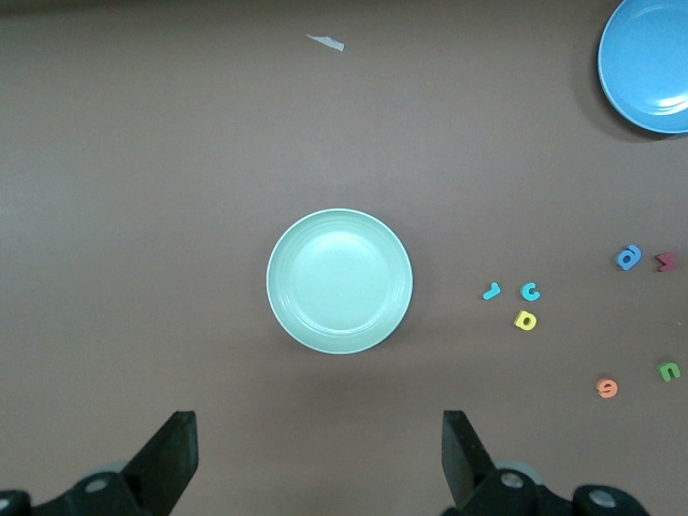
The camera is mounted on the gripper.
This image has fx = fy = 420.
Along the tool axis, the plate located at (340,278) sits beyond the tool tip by 0.42 m.
